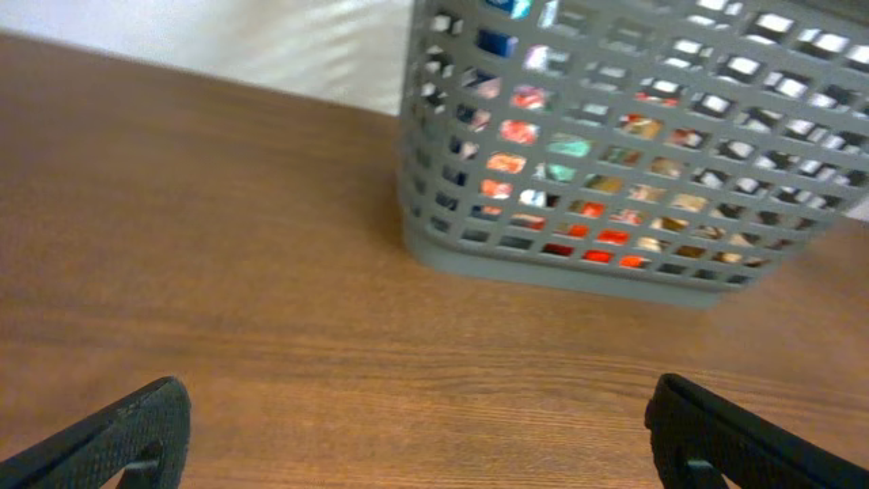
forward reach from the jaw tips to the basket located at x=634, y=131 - 219 millimeters
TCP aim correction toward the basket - 130 millimeters to the right; 14 millimeters up
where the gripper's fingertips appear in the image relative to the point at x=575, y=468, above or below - above
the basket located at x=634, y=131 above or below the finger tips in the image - above
